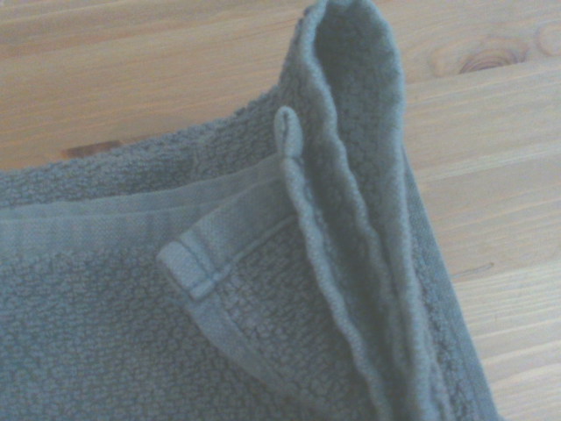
Q: Guess how far point 202,170 is from the lens.
A: 0.213 m
Q: Please determine how far apart point 177,222 and point 202,170 are.
A: 0.023 m
Q: Has point 520,35 got more than 0.5 m of space between it and the camera?
A: nope
